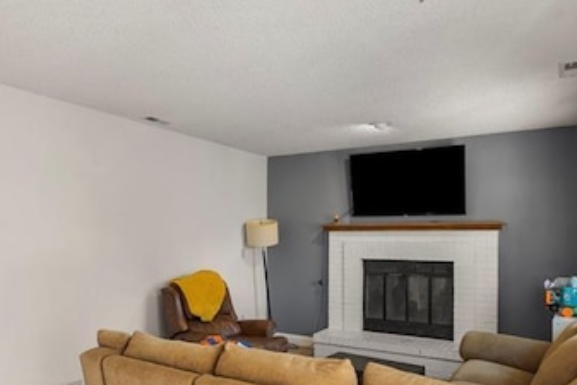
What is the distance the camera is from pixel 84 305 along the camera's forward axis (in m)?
3.69

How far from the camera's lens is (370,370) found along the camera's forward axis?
5.49 feet

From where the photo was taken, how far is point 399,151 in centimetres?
528

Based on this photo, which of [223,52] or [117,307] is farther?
[117,307]

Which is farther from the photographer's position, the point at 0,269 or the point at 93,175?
the point at 93,175

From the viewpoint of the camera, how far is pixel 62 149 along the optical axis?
12.0 feet

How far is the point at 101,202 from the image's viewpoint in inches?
155

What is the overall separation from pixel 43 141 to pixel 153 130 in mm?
1164

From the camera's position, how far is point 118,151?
4141 millimetres

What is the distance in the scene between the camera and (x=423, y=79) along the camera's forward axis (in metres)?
3.28

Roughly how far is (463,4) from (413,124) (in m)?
2.24

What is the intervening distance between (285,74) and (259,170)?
3.04 m

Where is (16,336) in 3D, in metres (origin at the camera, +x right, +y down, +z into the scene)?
(-1.99, 1.06, 3.18)

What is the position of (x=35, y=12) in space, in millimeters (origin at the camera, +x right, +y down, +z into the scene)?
(-1219, -847, 2259)

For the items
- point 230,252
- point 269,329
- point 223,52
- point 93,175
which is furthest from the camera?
point 230,252

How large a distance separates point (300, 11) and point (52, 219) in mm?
2502

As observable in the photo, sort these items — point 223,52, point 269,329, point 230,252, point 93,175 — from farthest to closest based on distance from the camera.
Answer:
1. point 230,252
2. point 269,329
3. point 93,175
4. point 223,52

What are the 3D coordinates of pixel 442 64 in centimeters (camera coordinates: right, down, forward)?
(94, -77, 301)

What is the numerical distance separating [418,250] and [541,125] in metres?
1.70

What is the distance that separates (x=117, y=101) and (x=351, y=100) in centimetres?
184

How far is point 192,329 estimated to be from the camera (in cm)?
427

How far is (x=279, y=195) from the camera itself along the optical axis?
6.14 meters
